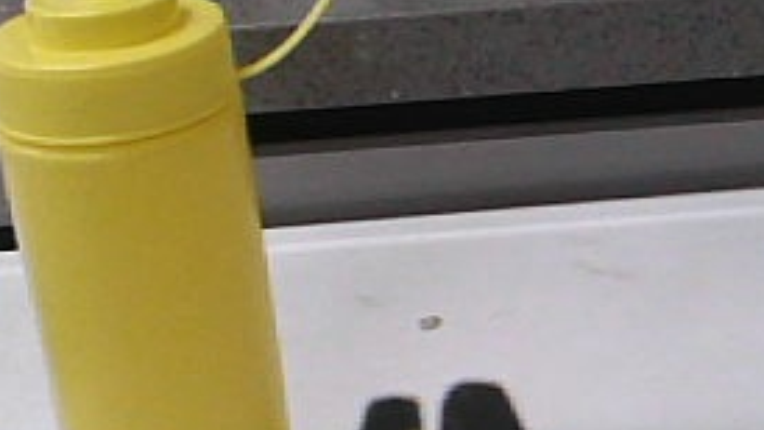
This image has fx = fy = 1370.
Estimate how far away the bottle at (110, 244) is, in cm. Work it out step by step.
Real size ≈ 6.0 cm
Endpoints: (23, 258), (257, 222)
Size in pixels = sqrt((257 - 23)^2 + (258 - 222)^2) = 237 px
Depth = focal length * real size / size in pixels = 1370 * 6.0 / 237 = 34.7 cm
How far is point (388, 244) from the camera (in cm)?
58.1
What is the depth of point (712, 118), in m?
0.602
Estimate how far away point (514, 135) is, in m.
0.603
